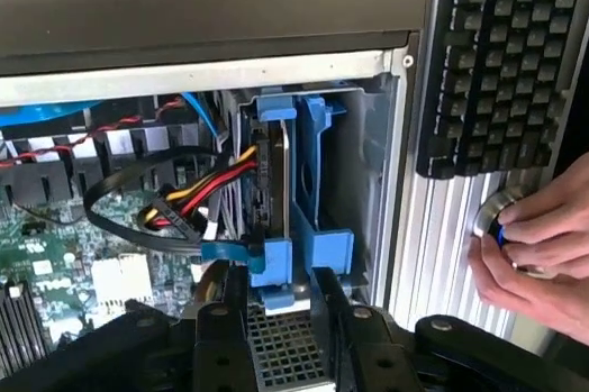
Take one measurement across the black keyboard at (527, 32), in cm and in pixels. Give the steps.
Real size ~ 12.2 cm
Edge pixels: (437, 13), (579, 44)
Size in the image = sqrt((579 - 437)**2 + (44 - 13)**2) = 145 px
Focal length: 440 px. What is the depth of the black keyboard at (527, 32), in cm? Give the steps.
Distance from the camera = focal length * real size / size in the image = 440 * 12.2 / 145 = 37.0 cm
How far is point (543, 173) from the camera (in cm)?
44.5
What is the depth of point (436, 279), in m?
0.473
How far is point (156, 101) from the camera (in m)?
0.235
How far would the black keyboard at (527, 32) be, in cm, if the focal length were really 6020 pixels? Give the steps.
Distance from the camera = focal length * real size / size in the image = 6020 * 12.2 / 145 = 506.5 cm
